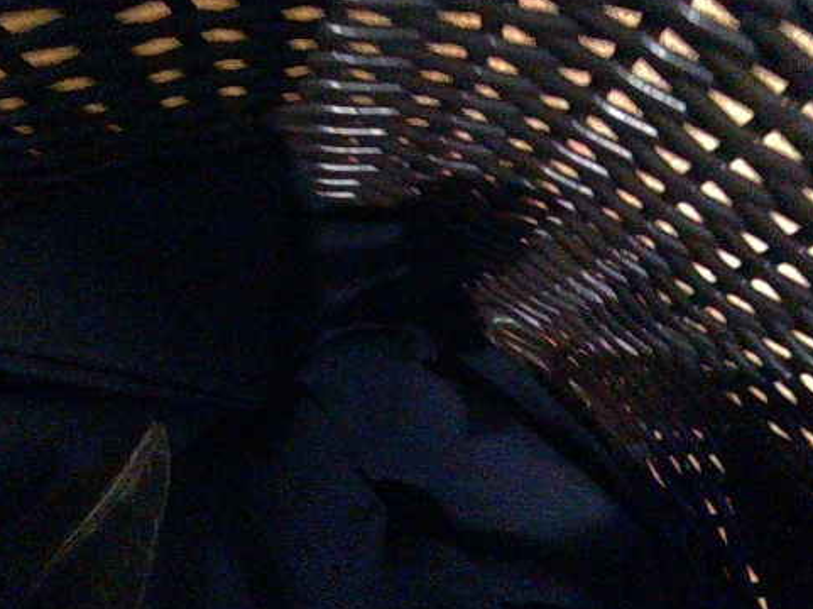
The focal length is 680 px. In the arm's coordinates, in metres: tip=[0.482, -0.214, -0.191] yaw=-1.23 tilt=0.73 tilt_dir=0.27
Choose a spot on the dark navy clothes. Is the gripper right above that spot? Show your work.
Dark navy clothes: pixel (392, 445)
Where the gripper would land: (382, 429)
Gap right in the image ≈ 0.002 m
Gap up in the image ≈ -0.005 m
Image right, in the arm's axes = (cos(yaw), sin(yaw)) = (cos(-1.23), sin(-1.23)) = (0.334, -0.942)
Image up, in the arm's axes = (-sin(yaw), cos(yaw)) = (0.942, 0.334)
Move = gap right * image right + gap up * image up = 0.002 * (0.334, -0.942) + (-0.005) * (0.942, 0.334) = (-0.004, -0.004) m
Goal = tip + move = (0.482, -0.214) + (-0.004, -0.004) = (0.478, -0.218) m
Length of the move = sqrt((-0.004)^2 + (-0.004)^2) = 0.006 m
Lined up (within 0.02 m)? 0.006 < 0.02, so yes
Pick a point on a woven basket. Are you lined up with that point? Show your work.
Woven basket: pixel (594, 90)
Where the gripper would land: (382, 429)
Gap right in the image ≈ 0.035 m
Gap up in the image ≈ 0.065 m
Image right, in the arm's axes = (cos(yaw), sin(yaw)) = (cos(-1.23), sin(-1.23)) = (0.334, -0.942)
Image up, in the arm's axes = (-sin(yaw), cos(yaw)) = (0.942, 0.334)
Move = gap right * image right + gap up * image up = 0.035 * (0.334, -0.942) + 0.065 * (0.942, 0.334) = (0.073, -0.011) m
Goal = tip + move = (0.482, -0.214) + (0.073, -0.011) = (0.555, -0.225) m
Length of the move = sqrt(0.073^2 + (-0.011)^2) = 0.074 m
Lined up (within 0.02 m)? 0.074 >= 0.02, so no
